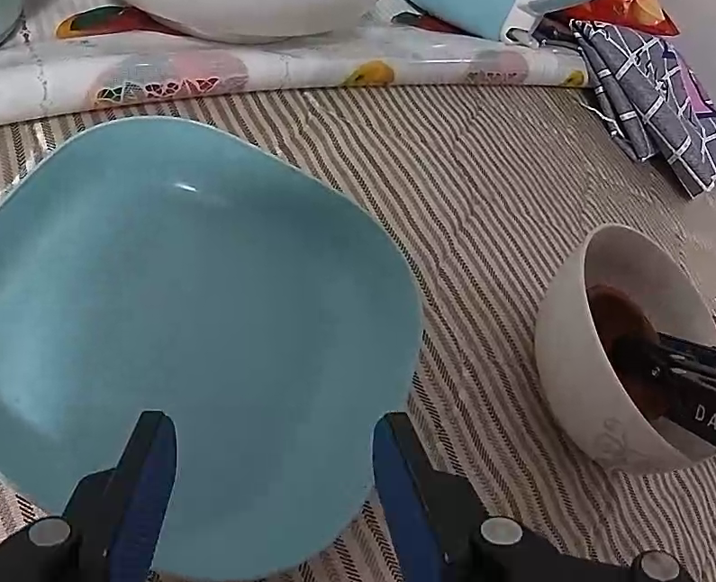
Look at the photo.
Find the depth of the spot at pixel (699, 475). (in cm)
28.6
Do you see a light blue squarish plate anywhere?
yes
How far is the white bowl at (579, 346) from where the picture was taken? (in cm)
20.9
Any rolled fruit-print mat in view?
yes
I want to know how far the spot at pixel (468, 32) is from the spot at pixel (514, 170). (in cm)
15.5
